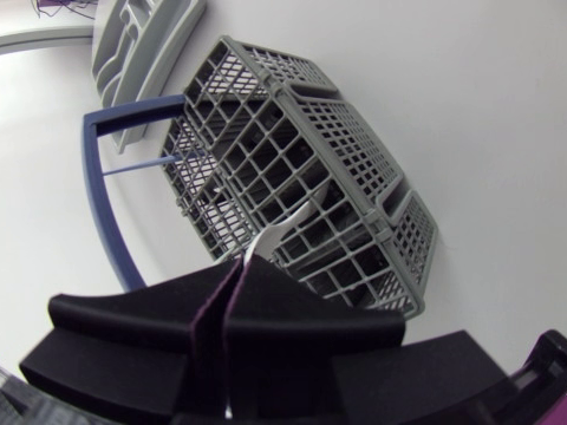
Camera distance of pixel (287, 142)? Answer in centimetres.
~16.0cm
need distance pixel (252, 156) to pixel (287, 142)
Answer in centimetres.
~2.5cm
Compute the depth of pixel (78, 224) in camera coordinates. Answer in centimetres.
~53.4cm
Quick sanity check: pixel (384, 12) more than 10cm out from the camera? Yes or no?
Yes
